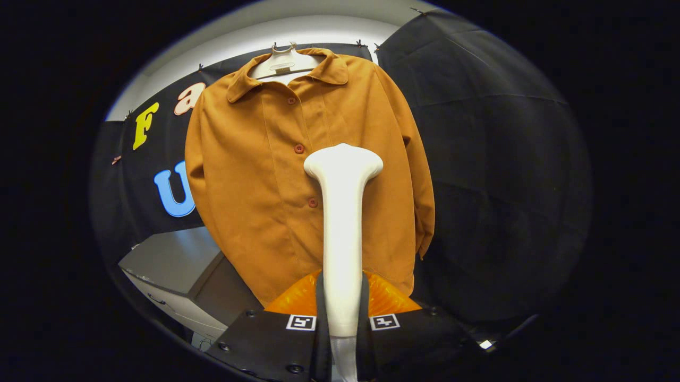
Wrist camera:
Input: For this image, determine the depth of the orange-brown button-up shirt at 255,175. In inches, please. Just the number.
Output: 9.7
Input: For this image, determine the depth of pixel 209,201. In inches, please. Just the number.
Output: 8.9
Input: For this image, determine the depth of pixel 317,306. In inches, please. Just the number.
Output: 3.2
Input: For this image, determine the depth of pixel 438,208. In inches, please. Just the number.
Output: 26.5
